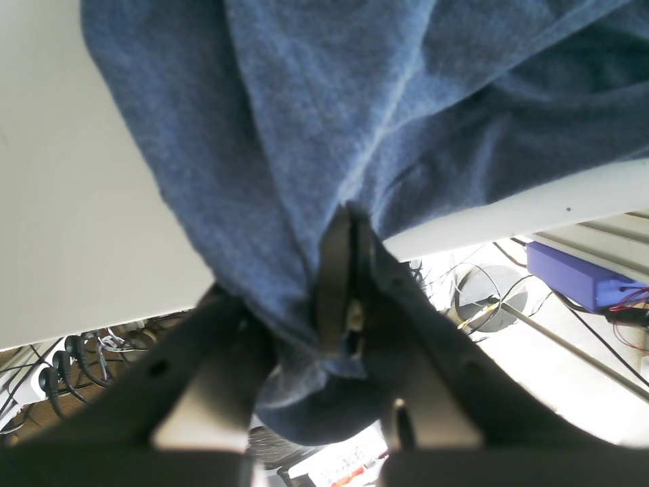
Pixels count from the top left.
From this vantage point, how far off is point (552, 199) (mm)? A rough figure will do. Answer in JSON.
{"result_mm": 215}
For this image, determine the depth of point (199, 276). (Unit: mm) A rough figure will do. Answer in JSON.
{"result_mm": 200}
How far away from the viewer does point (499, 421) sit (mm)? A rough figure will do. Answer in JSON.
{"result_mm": 53}
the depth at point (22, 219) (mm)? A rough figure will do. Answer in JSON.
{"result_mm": 185}
